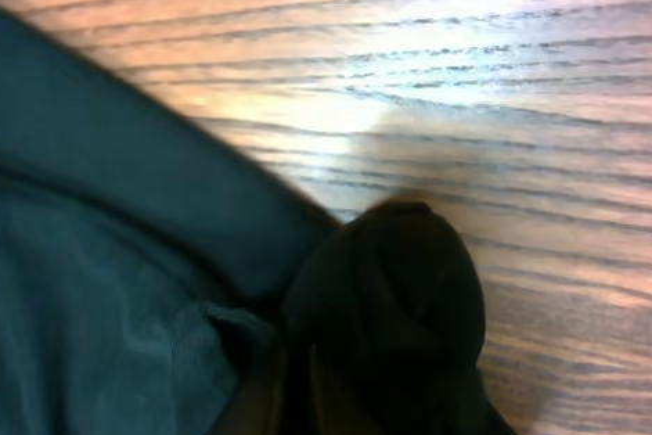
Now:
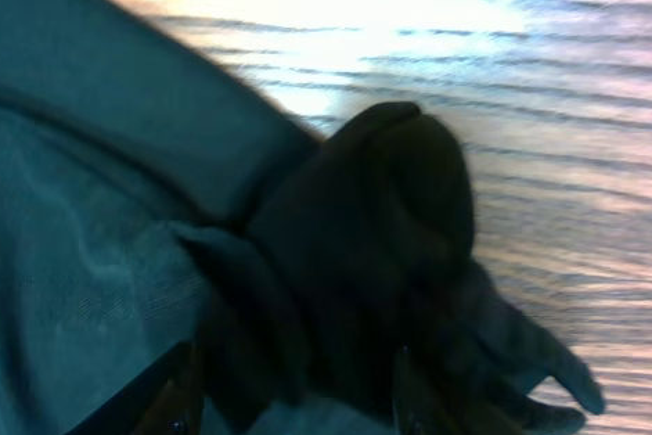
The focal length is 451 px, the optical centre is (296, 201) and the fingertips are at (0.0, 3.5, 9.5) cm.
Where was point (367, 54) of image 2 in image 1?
[390, 157]
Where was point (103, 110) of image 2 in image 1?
[153, 199]
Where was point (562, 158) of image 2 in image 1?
[570, 255]
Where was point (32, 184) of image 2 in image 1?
[83, 265]
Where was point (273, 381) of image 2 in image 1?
out of view
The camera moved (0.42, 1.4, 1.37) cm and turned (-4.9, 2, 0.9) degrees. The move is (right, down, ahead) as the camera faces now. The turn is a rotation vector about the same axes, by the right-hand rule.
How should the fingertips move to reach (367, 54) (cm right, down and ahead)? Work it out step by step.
In image 1: (390, 157)
Lens distortion: small
Without the rotation = (390, 157) rotated by (4.9, -2, -0.9) degrees = (374, 117)
Parallax in y = 117 − 54 = 63 px
Pixels from centre = 117 − 201 = -84 px
Depth = (focal length × move down − pixels from centre × move ahead) / parallax = (451 × 1.4 − (-84) × 1.37) / 63 = (631.4 − (-115.08)) / 63 = 746.48 / 63 = 11.8 cm
Right of the camera = (x − centre x) × depth / focal length = (367 − 296) × 11.8 / 451 = 1.9 cm
Down from the camera = (y − centre y) × depth / focal length = (54 − 201) × 11.8 / 451 = -3.8 cm
From the fingertips = (right, down, depth) − fingertips = (1.9, -3.8, 11.8) − (0.0, 3.5, 9.5) = (1.9, -7.3, 2.3) cm
Between the fingers? no
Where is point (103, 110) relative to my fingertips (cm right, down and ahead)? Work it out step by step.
In image 1: (153, 199)
Lens distortion: small
Without the rotation = (153, 199) rotated by (4.9, -2, -0.9) degrees = (135, 162)
Parallax in y = 162 − 110 = 52 px
Pixels from centre = 162 − 201 = -39 px
Depth = (focal length × move down − pixels from centre × move ahead) / parallax = (451 × 1.4 − (-39) × 1.37) / 52 = (631.4 − (-53.43)) / 52 = 684.83 / 52 = 13.2 cm
Right of the camera = (x − centre x) × depth / focal length = (103 − 296) × 13.2 / 451 = -5.6 cm
Down from the camera = (y − centre y) × depth / focal length = (110 − 201) × 13.2 / 451 = -2.7 cm
From the fingertips = (right, down, depth) − fingertips = (-5.6, -2.7, 13.2) − (0.0, 3.5, 9.5) = (-5.6, -6.2, 3.7) cm
Between the fingers? no
